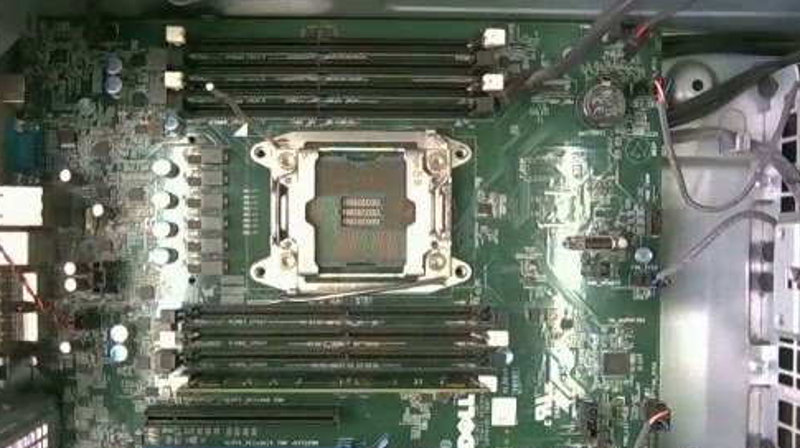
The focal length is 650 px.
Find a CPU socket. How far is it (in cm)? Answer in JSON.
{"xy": [362, 198], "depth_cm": 30.6}
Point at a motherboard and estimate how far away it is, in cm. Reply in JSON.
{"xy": [335, 247], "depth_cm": 30.6}
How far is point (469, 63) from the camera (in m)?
0.30
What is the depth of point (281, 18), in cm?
30.9
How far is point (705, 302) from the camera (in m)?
0.33
